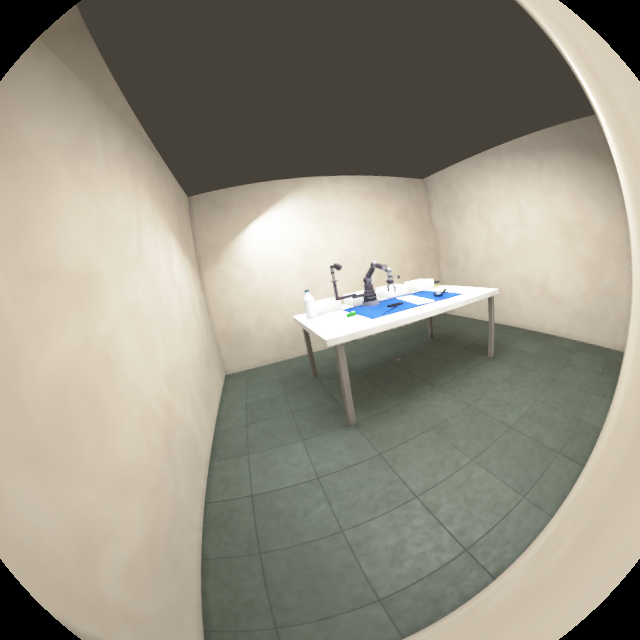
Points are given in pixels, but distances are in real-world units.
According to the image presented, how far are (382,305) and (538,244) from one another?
7.688 feet

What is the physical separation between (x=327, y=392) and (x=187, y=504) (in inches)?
64.86

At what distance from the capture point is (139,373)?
0.93m

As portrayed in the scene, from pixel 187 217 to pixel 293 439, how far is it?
9.413 feet

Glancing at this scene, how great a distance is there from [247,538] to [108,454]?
0.81 m

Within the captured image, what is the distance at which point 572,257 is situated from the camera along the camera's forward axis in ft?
5.30

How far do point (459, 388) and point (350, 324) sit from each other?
1.15m

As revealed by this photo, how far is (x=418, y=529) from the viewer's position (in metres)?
0.75

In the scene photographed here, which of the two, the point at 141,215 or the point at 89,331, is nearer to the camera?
the point at 89,331

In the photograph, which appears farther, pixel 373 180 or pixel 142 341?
pixel 373 180

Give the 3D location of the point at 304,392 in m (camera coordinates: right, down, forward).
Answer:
(-0.159, 0.741, 2.382)

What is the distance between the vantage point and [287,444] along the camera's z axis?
1606 mm

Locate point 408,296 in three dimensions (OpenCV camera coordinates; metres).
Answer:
(0.899, -0.239, 2.324)

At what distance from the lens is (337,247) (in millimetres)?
3426

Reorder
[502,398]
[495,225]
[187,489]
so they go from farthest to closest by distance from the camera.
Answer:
[495,225]
[502,398]
[187,489]

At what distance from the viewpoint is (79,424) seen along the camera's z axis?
42.1 centimetres

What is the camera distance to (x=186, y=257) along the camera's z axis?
7.762ft

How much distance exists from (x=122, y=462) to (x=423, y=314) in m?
1.98

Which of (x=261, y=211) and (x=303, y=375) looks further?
(x=261, y=211)

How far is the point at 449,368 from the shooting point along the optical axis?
86.34 inches

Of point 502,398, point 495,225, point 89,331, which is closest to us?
point 89,331

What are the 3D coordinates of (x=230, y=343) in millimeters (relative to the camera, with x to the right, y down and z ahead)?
(-1247, 327, 3186)

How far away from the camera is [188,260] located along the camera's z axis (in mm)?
2443
